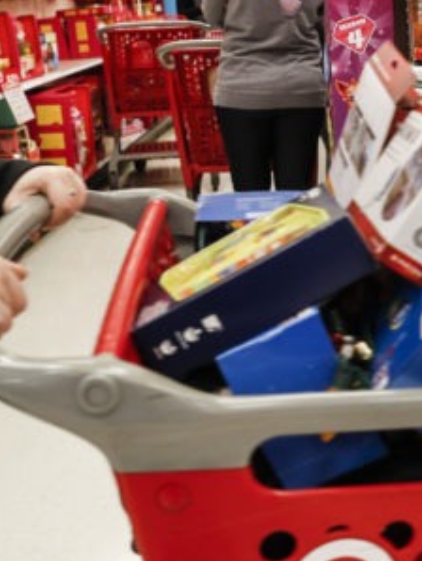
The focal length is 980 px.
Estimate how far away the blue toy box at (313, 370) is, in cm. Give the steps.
Endpoints: (267, 331), (341, 479)
True size ≈ 13.5 cm
Size in the image = √((341 − 267)² + (479 − 331)²) = 165 px
Depth = focal length × true size ÷ size in the image = 980 × 13.5 ÷ 165 = 80.2 cm
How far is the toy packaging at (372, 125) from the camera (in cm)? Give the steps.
Endpoints: (403, 56), (327, 187)
True size ≈ 13.7 cm
Size in the image = √((403 − 327)² + (187 − 56)²) = 151 px
Depth = focal length × true size ÷ size in the image = 980 × 13.7 ÷ 151 = 88.9 cm
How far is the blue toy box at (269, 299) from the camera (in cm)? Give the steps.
Endpoints: (137, 355), (351, 222)
True size ≈ 21.0 cm
Size in the image = √((351 − 137)² + (355 − 222)²) = 252 px
Depth = focal length × true size ÷ size in the image = 980 × 21.0 ÷ 252 = 81.7 cm
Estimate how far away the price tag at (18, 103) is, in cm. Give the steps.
Endpoints: (9, 84), (26, 124)
True size ≈ 20.2 cm
Size in the image = √((26 − 9)² + (124 − 84)²) = 43 px
Depth = focal length × true size ÷ size in the image = 980 × 20.2 ÷ 43 = 460.4 cm
